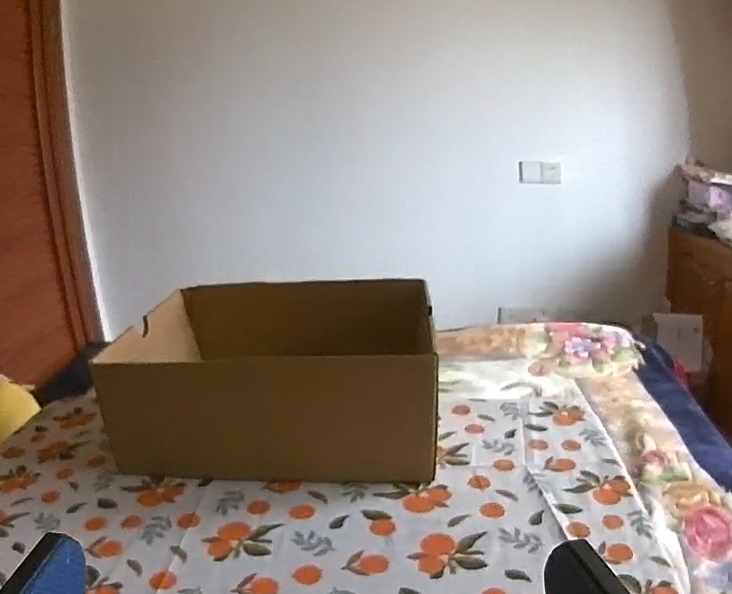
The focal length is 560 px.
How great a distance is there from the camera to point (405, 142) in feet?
6.974

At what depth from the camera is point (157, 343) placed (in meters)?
0.576

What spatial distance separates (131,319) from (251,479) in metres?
2.196

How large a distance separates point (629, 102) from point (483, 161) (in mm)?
686

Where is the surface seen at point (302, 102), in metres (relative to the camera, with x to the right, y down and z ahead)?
(-0.236, -0.783, 2.109)

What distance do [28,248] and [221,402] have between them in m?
0.990

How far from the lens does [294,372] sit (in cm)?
43.1

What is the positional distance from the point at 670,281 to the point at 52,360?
2278mm

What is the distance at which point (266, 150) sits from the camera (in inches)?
85.49

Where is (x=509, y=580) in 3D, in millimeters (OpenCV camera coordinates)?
(105, 194, 342)

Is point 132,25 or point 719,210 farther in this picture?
point 132,25

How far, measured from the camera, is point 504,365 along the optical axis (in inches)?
52.50

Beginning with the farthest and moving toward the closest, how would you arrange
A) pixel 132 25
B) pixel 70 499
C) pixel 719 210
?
pixel 132 25, pixel 719 210, pixel 70 499

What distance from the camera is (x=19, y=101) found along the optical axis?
1.083m

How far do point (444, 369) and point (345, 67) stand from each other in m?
1.327

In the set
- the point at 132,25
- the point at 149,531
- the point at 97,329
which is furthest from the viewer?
the point at 97,329

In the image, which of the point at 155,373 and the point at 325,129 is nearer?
the point at 155,373

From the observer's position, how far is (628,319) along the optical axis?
7.343 ft

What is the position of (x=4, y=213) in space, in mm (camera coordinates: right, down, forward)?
(-797, -216, 1046)

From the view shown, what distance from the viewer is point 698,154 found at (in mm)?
2005

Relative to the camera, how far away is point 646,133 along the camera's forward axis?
2014mm

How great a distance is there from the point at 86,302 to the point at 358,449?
3.920 feet

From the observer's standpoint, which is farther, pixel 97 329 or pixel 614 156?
pixel 97 329
